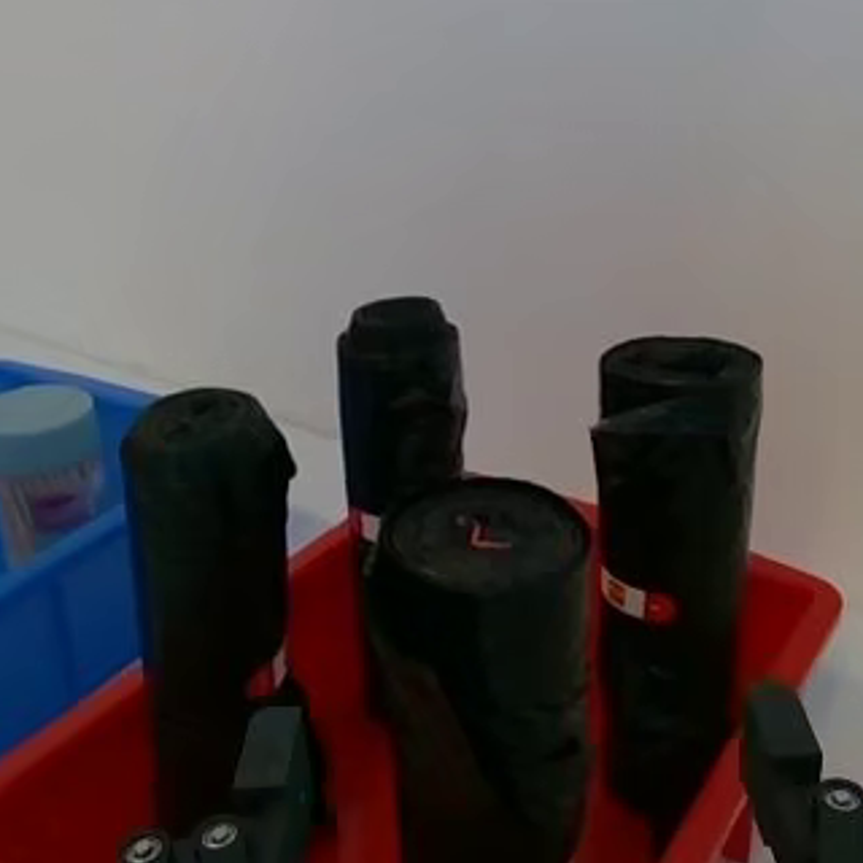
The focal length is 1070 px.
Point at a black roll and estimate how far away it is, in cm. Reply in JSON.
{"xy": [484, 556], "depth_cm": 21.6}
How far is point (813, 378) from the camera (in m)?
0.448
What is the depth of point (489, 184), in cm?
50.0
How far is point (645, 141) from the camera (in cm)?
45.1
